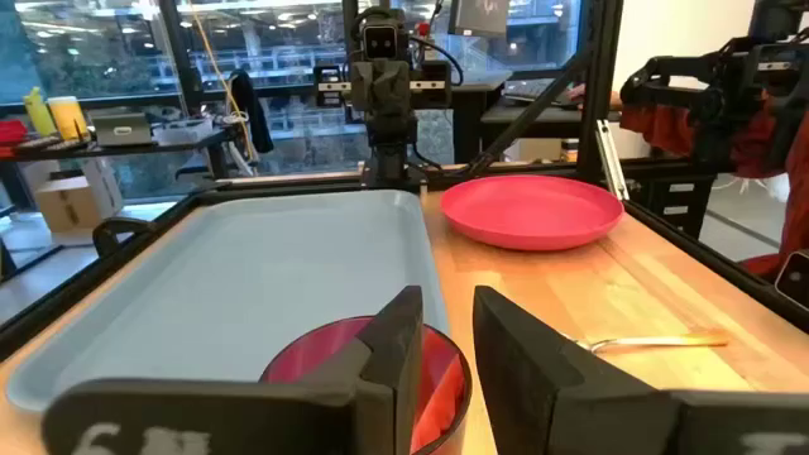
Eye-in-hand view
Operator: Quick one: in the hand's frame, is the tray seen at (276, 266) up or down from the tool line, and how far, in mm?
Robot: 156 mm down.
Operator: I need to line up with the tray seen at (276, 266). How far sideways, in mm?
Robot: 174 mm left.
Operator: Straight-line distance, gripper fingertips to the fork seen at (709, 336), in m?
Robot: 0.343 m.
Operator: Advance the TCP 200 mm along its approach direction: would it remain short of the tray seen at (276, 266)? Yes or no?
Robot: Yes.
